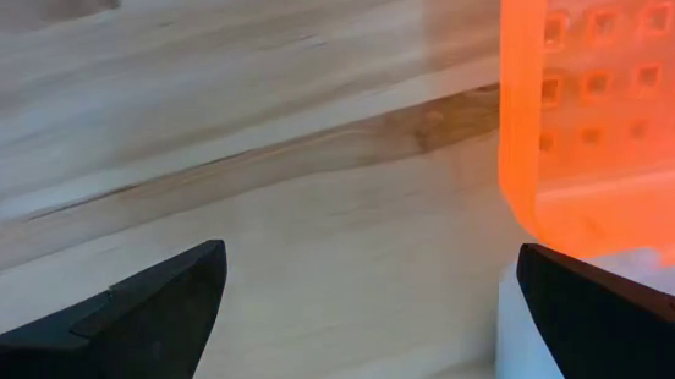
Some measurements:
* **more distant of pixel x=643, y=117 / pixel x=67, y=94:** pixel x=643, y=117
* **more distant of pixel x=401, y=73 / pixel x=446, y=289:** pixel x=446, y=289
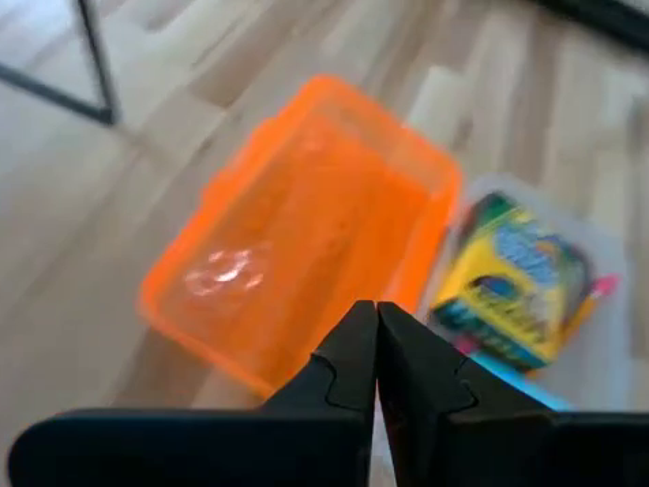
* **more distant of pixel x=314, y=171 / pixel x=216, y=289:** pixel x=314, y=171
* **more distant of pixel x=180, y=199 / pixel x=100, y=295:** pixel x=180, y=199
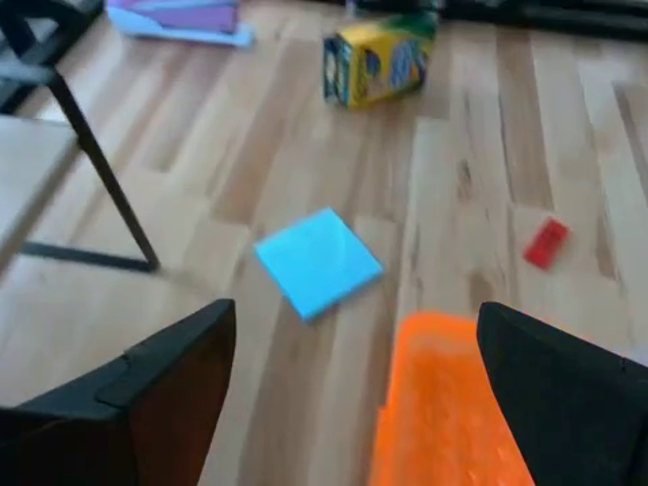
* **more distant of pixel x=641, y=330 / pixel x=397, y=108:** pixel x=397, y=108
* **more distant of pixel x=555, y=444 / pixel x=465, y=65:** pixel x=465, y=65
